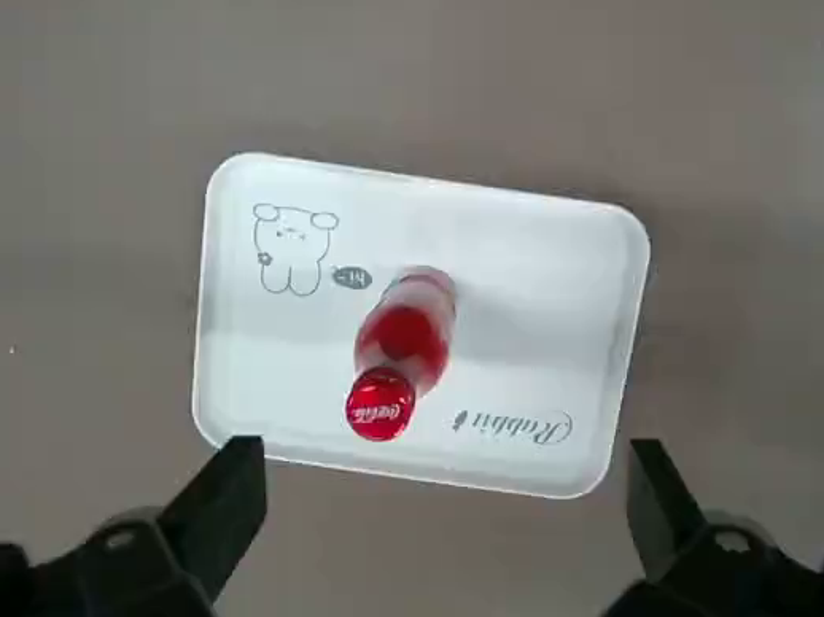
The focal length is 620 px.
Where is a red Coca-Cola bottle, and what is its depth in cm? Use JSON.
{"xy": [401, 357], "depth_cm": 29.2}
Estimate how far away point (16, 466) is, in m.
0.47
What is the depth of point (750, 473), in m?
0.47
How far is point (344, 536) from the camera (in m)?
0.47
